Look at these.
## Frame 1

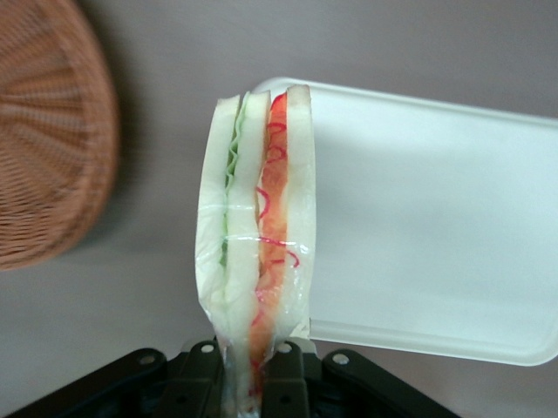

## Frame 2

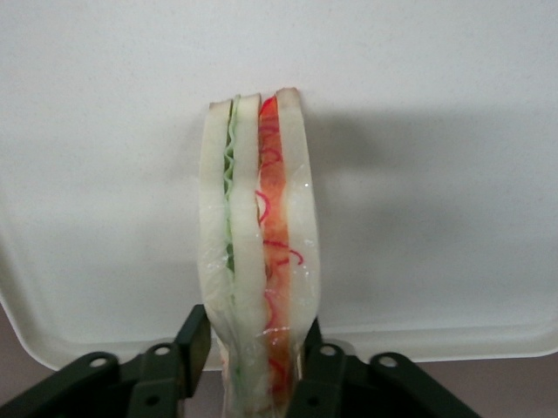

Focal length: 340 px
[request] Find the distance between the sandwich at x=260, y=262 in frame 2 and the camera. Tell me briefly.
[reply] Close to 5.3 in.
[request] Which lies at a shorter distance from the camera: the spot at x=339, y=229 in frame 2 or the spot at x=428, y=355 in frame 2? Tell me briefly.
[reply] It looks like the spot at x=339, y=229 in frame 2 is nearer.
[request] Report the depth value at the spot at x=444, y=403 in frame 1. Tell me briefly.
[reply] 16.7 in from the camera.
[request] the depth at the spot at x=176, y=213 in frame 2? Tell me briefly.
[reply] The camera is 7.9 in from the spot at x=176, y=213 in frame 2.
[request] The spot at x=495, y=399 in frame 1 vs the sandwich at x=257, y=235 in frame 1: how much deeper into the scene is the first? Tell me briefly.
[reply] It's 11.2 in farther away.
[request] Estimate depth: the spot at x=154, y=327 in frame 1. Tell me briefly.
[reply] It's roughly 15.5 in from the lens.
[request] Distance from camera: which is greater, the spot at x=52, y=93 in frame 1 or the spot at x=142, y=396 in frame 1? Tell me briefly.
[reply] The spot at x=52, y=93 in frame 1 is more distant.
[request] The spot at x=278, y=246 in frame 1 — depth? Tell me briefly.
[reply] It's roughly 5.2 in from the lens.
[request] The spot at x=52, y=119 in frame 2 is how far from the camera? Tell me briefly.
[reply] 7.0 in, roughly.
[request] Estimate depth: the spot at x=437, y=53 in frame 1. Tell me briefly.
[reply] 11.0 in.
